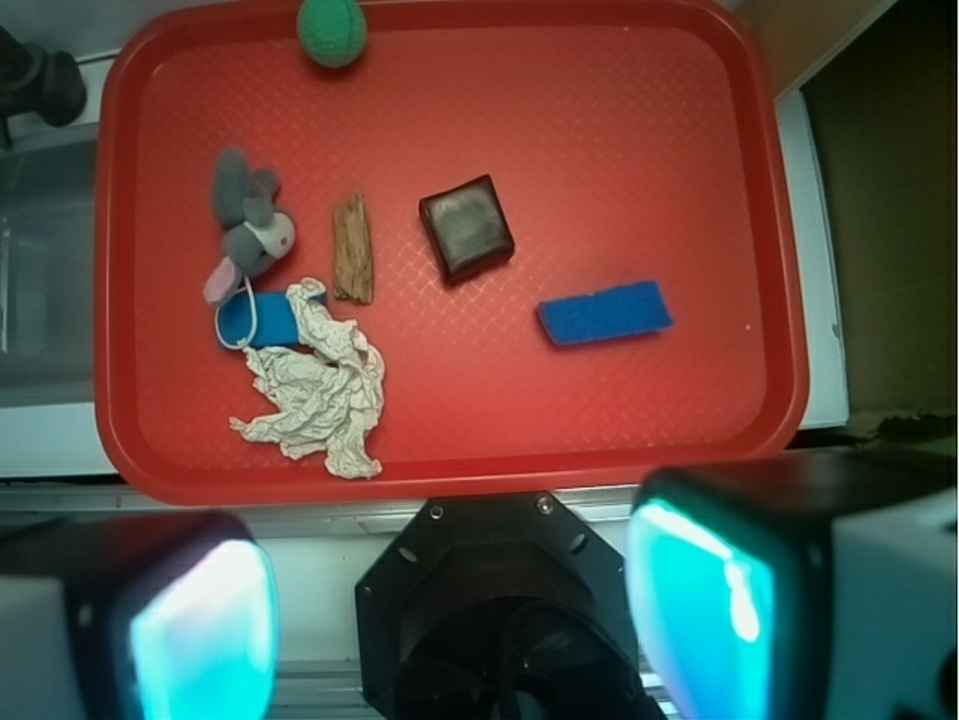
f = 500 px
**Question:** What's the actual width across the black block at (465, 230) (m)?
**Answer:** 0.045 m

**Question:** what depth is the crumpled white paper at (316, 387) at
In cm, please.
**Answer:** 28.7 cm

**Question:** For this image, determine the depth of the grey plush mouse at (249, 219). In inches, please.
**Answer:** 10.8 in

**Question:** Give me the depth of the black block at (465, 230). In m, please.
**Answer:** 0.283 m

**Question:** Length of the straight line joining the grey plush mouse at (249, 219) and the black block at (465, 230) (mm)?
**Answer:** 122 mm

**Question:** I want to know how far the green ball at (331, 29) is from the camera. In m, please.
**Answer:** 0.282 m

